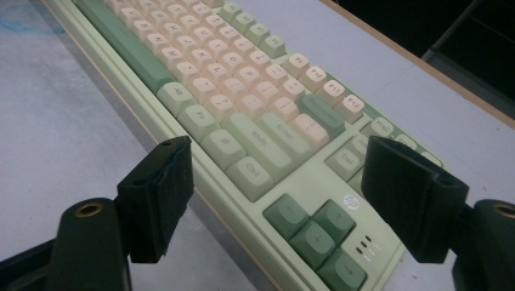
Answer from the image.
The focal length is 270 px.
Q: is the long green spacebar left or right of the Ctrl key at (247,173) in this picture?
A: Left.
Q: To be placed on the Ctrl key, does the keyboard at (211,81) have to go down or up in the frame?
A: Down.
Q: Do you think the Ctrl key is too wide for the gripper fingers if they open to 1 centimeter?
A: Yep.
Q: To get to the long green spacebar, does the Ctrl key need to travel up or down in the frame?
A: Up.
